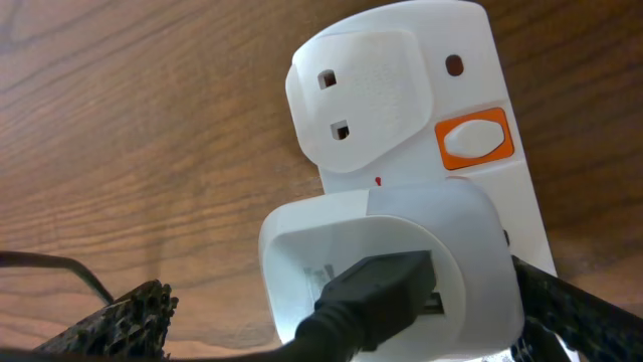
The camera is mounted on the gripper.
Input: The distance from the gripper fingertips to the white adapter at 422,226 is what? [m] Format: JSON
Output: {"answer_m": 0.039}
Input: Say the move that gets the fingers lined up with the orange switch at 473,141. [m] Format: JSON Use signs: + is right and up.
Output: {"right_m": 0.048, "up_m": 0.040}
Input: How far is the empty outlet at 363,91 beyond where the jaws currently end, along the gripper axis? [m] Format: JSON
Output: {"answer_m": 0.039}
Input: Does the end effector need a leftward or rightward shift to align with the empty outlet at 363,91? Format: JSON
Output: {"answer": "right"}
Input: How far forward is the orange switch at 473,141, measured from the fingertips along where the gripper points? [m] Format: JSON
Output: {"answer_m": 0.025}
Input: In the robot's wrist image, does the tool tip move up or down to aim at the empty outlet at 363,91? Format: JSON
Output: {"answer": "up"}
